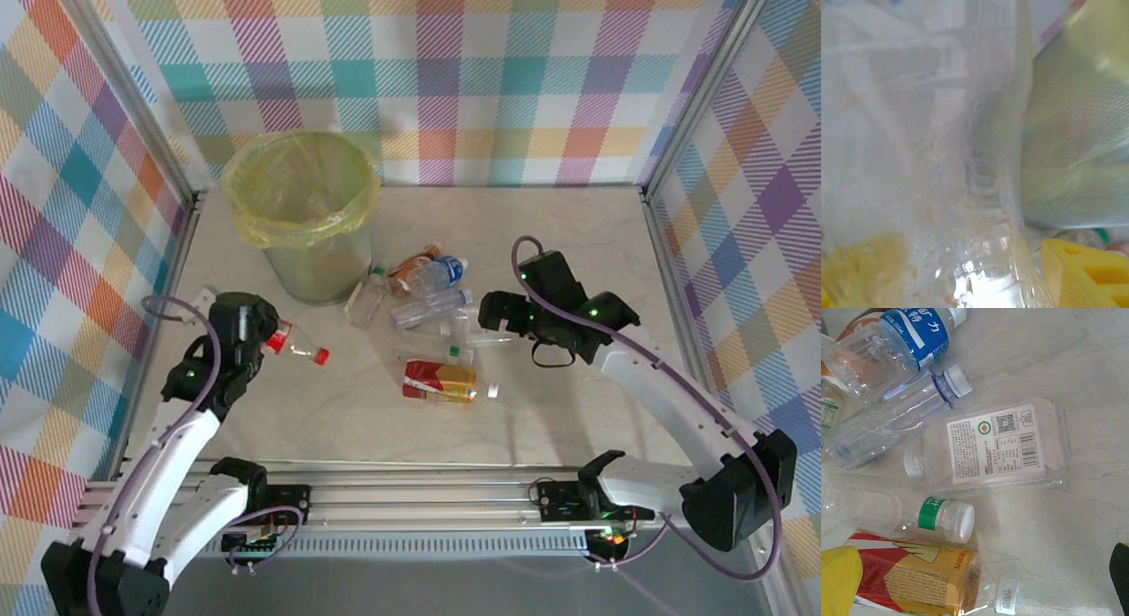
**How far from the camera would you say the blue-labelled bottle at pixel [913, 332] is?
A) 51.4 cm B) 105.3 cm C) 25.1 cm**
C)

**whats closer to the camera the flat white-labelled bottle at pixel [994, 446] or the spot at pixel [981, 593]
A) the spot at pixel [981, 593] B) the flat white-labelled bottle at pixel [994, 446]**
B)

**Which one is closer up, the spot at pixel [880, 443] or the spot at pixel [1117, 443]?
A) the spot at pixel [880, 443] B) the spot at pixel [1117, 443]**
B)

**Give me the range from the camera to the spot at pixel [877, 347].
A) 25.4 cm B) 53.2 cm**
A)

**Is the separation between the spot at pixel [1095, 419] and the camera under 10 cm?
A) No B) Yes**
A)

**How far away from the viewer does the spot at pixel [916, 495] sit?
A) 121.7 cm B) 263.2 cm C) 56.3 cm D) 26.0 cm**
D)

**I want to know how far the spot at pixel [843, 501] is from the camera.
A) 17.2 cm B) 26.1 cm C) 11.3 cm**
B)

